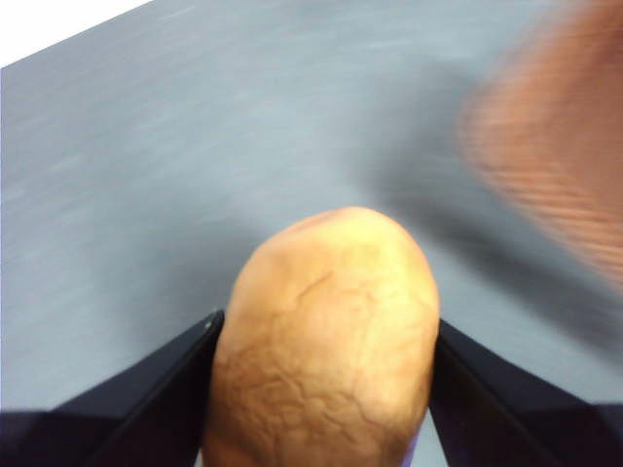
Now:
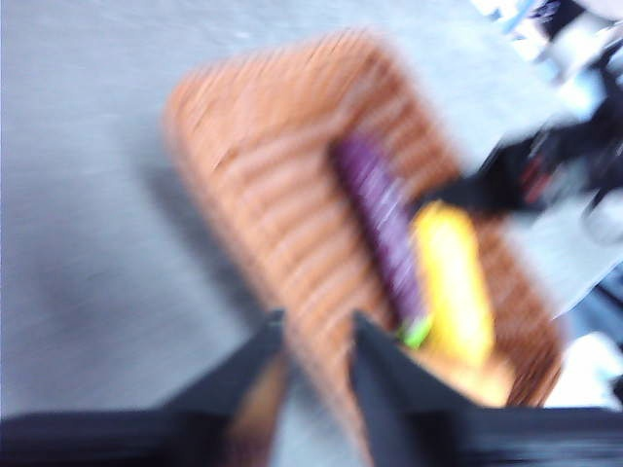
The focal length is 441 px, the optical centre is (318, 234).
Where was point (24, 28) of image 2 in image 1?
[196, 114]
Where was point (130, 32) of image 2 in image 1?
[274, 84]
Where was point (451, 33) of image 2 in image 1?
out of view
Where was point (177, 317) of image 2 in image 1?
hidden
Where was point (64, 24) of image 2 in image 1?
[223, 98]
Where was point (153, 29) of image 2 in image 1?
[291, 73]
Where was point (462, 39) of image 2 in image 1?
out of view
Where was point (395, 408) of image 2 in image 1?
on the gripper
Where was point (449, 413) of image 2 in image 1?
on the gripper
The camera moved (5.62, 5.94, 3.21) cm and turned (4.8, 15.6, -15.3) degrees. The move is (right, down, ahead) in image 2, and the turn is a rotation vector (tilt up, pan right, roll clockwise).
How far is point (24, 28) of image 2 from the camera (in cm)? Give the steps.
Match in image 1: (196, 114)
Lens distortion: small
With the camera's turn undone = (196, 114) rotated by (-4.8, -15.6, 15.3) degrees = (95, 95)
Disparity in x = 95 − 24 = 71 px
Pixels from centre = 95 − 318 = -223 px
Depth = (focal length × move right − pixels from centre × move ahead) ÷ disparity = (441 × 5.62 − (-223) × 3.21) ÷ 71 = (2478.42 − (-715.83)) ÷ 71 = 3194.25 ÷ 71 = 45.0 cm
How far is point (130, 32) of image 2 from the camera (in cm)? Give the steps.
Match in image 1: (274, 84)
Lens distortion: small
With the camera's turn undone = (274, 84) rotated by (-4.8, -15.6, 15.3) degrees = (189, 94)
Disparity in y = 94 − 32 = 62 px
Pixels from centre = 94 − 234 = -140 px
Depth = (focal length × move down − pixels from centre × move ahead) ÷ disparity = (441 × 5.94 − (-140) × 3.21) ÷ 62 = (2619.54 − (-449.4)) ÷ 62 = 3068.94 ÷ 62 = 49.5 cm
